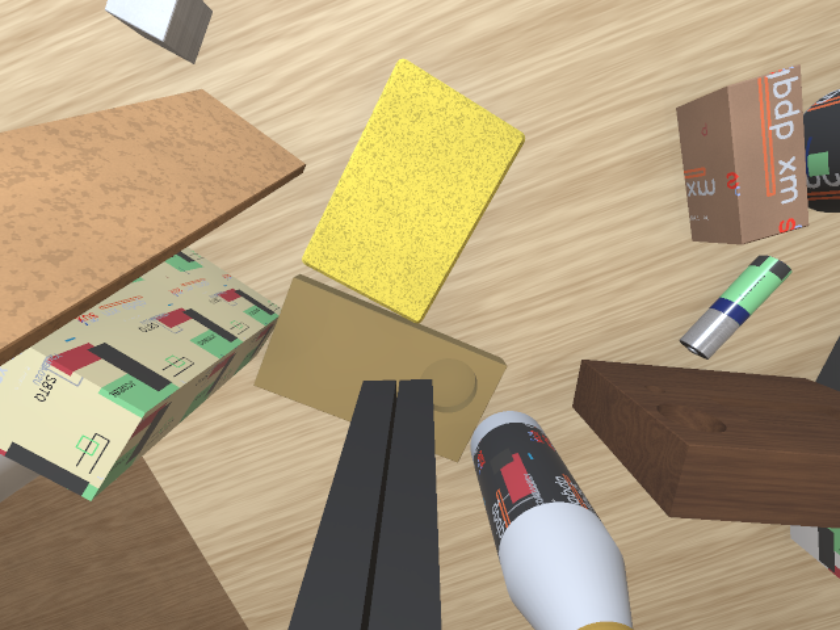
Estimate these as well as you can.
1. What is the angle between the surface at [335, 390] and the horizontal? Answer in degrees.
0
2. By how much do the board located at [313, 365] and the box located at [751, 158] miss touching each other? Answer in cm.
13
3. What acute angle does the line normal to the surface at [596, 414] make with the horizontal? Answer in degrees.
0
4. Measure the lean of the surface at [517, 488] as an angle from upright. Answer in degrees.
0
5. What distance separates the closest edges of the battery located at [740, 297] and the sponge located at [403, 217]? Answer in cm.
15
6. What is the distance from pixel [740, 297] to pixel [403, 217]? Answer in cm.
20
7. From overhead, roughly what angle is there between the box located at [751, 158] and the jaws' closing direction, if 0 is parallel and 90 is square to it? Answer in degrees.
76
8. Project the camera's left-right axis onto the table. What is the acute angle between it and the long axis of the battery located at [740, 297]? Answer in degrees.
52
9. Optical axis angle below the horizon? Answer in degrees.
77
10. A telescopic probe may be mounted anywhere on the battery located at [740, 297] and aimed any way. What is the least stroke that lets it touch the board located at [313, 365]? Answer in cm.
11
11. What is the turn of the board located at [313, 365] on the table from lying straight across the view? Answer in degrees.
24
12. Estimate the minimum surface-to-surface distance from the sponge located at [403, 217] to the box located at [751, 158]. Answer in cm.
9
